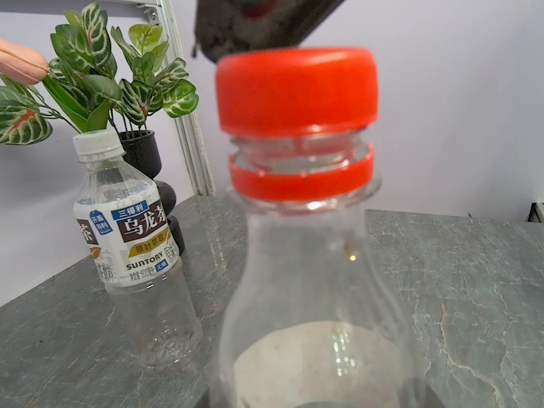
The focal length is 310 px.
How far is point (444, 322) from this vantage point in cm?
30.3

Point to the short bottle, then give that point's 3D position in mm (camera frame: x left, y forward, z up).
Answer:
[126,234], at (111, 260, -23)

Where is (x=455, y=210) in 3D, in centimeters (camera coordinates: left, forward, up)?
(-35.5, 56.1, -1.1)

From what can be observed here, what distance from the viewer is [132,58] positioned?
1.328 feet

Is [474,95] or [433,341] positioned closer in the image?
[433,341]

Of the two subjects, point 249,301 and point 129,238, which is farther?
point 129,238

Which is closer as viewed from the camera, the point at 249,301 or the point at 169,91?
the point at 249,301

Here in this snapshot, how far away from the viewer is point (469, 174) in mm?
528

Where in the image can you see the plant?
(89, 76)

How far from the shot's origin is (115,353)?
1.158 feet

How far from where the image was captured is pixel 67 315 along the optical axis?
429mm

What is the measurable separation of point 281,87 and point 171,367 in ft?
1.082

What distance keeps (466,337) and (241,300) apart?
0.992 feet

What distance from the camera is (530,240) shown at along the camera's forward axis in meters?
0.401

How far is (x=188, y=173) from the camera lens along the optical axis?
782 mm

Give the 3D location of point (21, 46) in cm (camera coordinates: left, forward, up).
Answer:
(23.3, 33.6, 13.8)

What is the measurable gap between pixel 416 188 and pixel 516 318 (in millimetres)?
325

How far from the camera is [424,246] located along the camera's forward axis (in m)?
0.431

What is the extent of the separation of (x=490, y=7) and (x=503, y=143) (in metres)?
0.198
